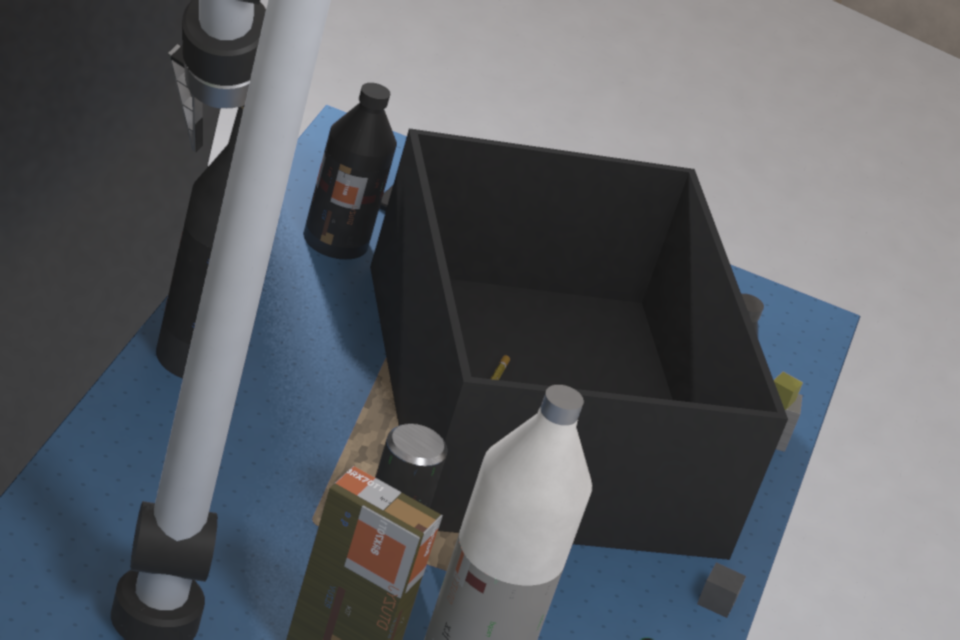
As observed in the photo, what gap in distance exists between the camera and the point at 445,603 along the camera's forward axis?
79.18 inches

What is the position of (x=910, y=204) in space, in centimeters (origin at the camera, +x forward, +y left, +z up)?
(439.6, -75.9, 20.4)

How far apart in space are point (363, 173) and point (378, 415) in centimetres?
27.2

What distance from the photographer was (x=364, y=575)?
1.986 m

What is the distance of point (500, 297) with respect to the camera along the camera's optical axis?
2555 mm

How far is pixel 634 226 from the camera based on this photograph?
2.551 meters

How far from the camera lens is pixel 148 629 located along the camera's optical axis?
2.006m

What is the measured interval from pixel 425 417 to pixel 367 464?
0.261 feet

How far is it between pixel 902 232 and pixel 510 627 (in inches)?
96.70

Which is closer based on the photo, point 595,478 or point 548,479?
point 548,479

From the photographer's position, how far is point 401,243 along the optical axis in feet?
7.943

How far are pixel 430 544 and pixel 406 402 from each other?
35.9 cm

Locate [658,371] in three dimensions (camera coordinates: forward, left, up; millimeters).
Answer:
(2520, -180, -52)

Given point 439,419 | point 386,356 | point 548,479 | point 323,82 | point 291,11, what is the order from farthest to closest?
point 323,82 > point 386,356 > point 439,419 > point 548,479 > point 291,11

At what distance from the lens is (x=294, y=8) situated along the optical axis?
1.741m

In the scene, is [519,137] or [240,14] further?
[519,137]

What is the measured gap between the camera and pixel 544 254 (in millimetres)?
2556
